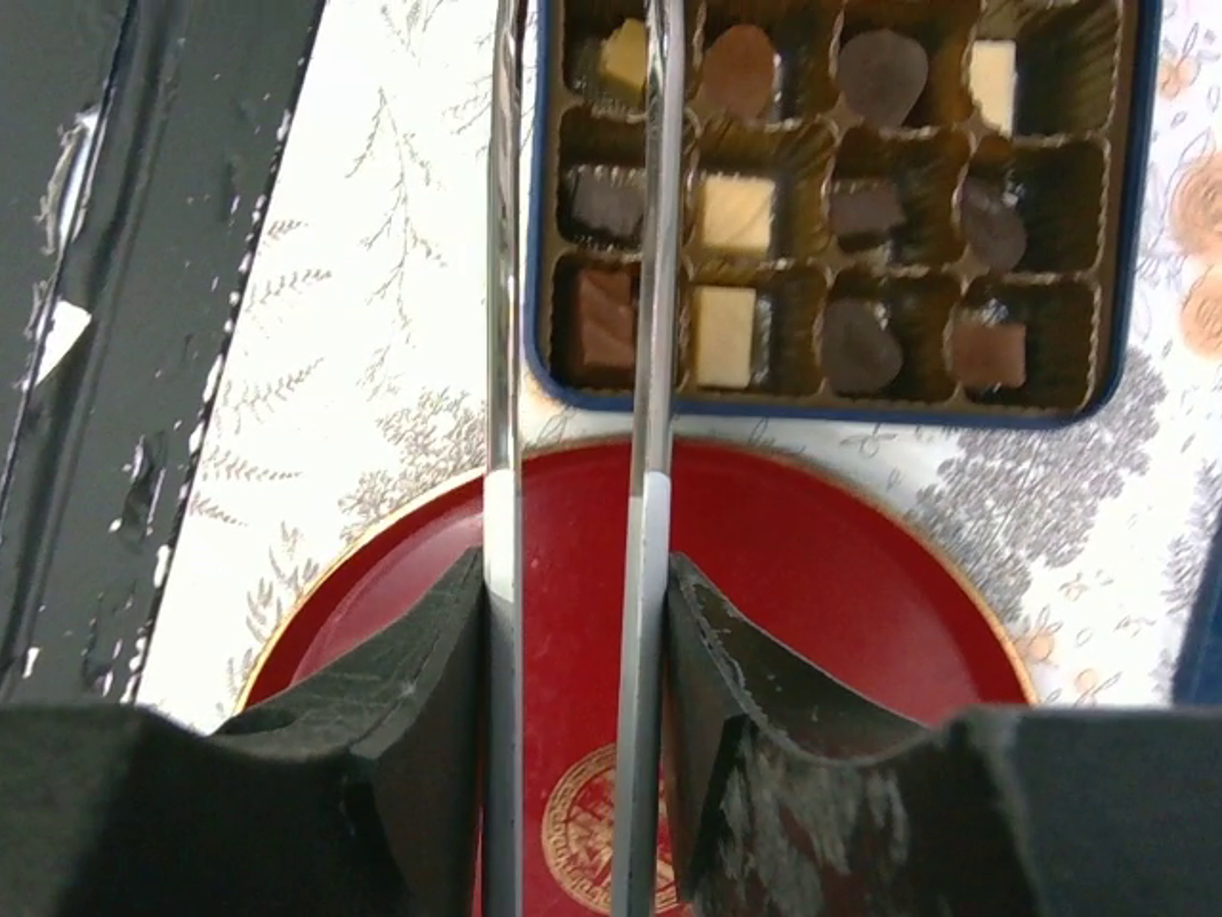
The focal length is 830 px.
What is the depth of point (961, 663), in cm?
30.9
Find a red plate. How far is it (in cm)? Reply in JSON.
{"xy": [818, 564], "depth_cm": 30.7}
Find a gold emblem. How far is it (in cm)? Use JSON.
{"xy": [575, 830], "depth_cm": 31.1}
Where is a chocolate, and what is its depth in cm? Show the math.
Location: (879, 58)
Edge pixels: (841, 51), (918, 98)
Apparent size = √((918 - 841)² + (98 - 51)²) = 90 px
True size ≈ 3.0 cm
Depth = focal length · true size / apparent size = 830 · 3.0 / 90 = 27.7 cm
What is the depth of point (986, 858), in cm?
3.7
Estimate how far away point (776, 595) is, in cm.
30.8
